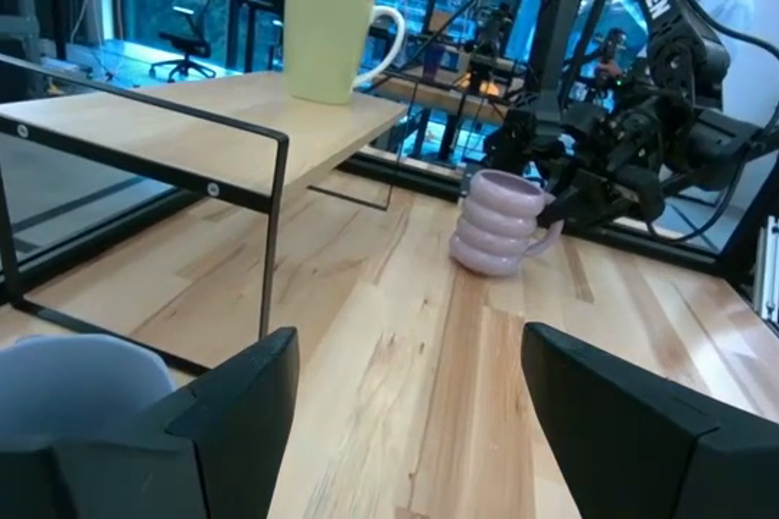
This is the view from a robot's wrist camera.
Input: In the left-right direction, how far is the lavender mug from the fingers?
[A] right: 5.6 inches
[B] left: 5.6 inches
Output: [A]
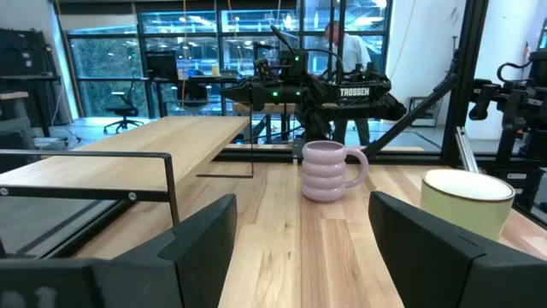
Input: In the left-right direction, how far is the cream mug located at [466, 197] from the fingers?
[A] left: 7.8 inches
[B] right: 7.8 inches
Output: [B]
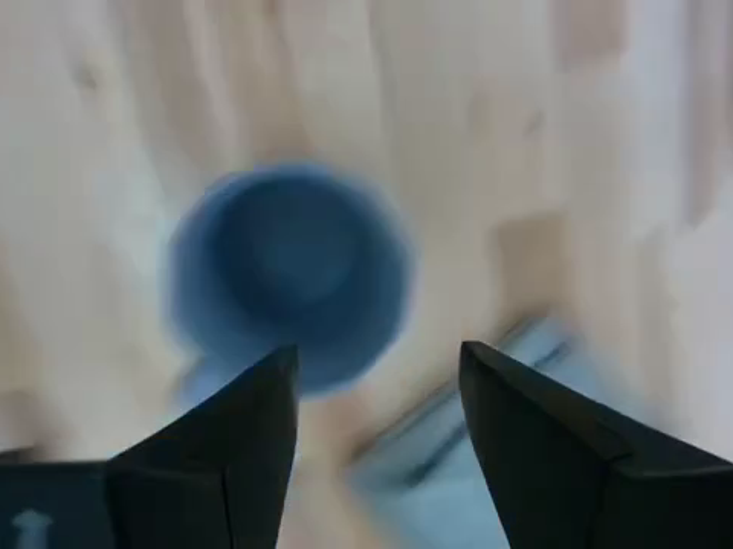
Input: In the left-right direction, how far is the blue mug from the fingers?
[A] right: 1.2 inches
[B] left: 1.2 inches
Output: [B]
